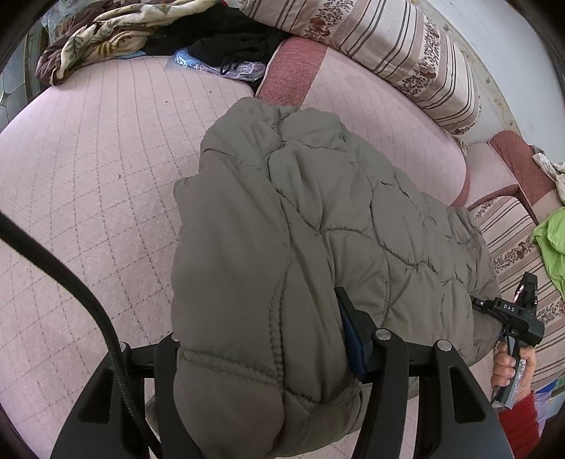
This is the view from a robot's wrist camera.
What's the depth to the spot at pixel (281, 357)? Roughly 7.6 cm.
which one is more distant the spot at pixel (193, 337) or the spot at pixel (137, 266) The spot at pixel (137, 266), I'd say.
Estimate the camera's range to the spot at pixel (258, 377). Close to 6.6 cm.
